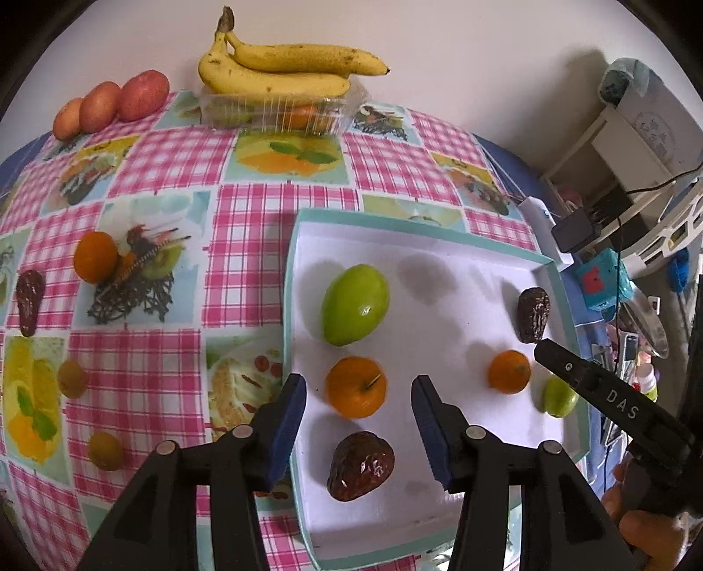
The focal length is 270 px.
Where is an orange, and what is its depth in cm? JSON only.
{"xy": [356, 387], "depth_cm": 14.1}
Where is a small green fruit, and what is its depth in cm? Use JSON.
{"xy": [559, 396], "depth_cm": 18.8}
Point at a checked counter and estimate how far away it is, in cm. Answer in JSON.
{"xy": [246, 229], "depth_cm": 18.9}
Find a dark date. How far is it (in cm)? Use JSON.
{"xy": [360, 465], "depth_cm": 12.6}
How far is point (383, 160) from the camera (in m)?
0.264
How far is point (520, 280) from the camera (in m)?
0.262
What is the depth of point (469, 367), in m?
0.200
